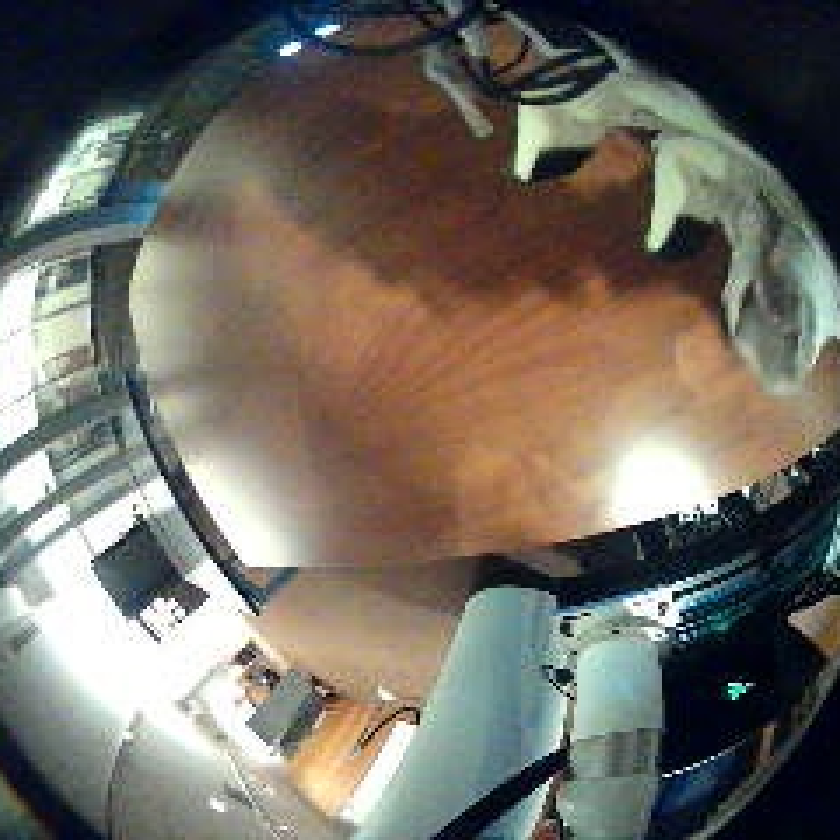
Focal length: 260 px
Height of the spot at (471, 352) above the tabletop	0 millimeters
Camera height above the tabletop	141 millimeters
